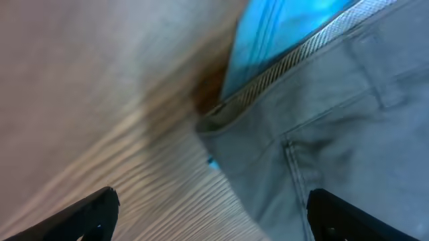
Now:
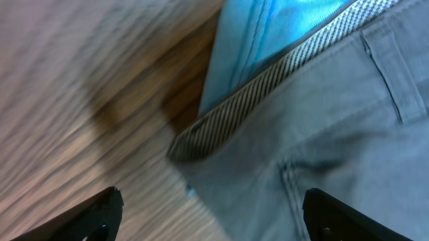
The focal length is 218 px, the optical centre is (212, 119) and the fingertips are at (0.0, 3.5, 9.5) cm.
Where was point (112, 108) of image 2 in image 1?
[156, 94]
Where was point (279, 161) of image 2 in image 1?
[283, 139]
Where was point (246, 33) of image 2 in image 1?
[257, 38]
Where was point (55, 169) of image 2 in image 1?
[110, 140]
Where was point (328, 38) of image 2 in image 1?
[320, 41]
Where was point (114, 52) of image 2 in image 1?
[162, 54]
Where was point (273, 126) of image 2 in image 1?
[276, 109]
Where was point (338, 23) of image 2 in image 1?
[329, 29]
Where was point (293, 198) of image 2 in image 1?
[294, 170]
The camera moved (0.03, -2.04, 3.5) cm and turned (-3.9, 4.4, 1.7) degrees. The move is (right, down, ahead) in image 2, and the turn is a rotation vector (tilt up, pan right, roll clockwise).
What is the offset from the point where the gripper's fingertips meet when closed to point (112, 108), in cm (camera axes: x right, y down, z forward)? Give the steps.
Same point in image 1: (156, 94)
Lens distortion: small
Corrected for the turn = (156, 94) rotated by (3.9, -4.4, -1.7) degrees = (136, 80)
Disparity in y = 80 − 108 = -28 px
Pixels from centre = 80 − 119 = -39 px
Depth = (focal length × move down − pixels from centre × move ahead) ÷ disparity = (218 × (-2.04) − (-39) × 3.5) ÷ (-28) = (-444.72 − (-136.5)) ÷ (-28) = -308.22 ÷ (-28) = 11.0 cm
Right of the camera = (x − centre x) × depth ÷ focal length = (112 − 212) × 11.0 ÷ 218 = -5.0 cm
Down from the camera = (y − centre y) × depth ÷ focal length = (108 − 119) × 11.0 ÷ 218 = -0.6 cm
From the fingertips = (right, down, depth) − fingertips = (-5.0, -0.6, 11.0) − (0.0, 3.5, 9.5) = (-5.0, -4.1, 1.5) cm
Between the fingers? no
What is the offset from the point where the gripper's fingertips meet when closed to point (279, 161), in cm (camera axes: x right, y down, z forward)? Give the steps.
Same point in image 1: (283, 139)
Lens distortion: small
Corrected for the turn = (283, 139) rotated by (3.9, -4.4, -1.7) degrees = (265, 122)
Disparity in y = 122 − 161 = -39 px
Pixels from centre = 122 − 119 = 3 px
Depth = (focal length × move down − pixels from centre × move ahead) ÷ disparity = (218 × (-2.04) − 3 × 3.5) ÷ (-39) = (-444.72 − 10.5) ÷ (-39) = -455.22 ÷ (-39) = 11.7 cm
Right of the camera = (x − centre x) × depth ÷ focal length = (279 − 212) × 11.7 ÷ 218 = 3.6 cm
Down from the camera = (y − centre y) × depth ÷ focal length = (161 − 119) × 11.7 ÷ 218 = 2.3 cm
From the fingertips = (right, down, depth) − fingertips = (3.6, 2.3, 11.7) − (0.0, 3.5, 9.5) = (3.6, -1.2, 2.2) cm
Between the fingers? no
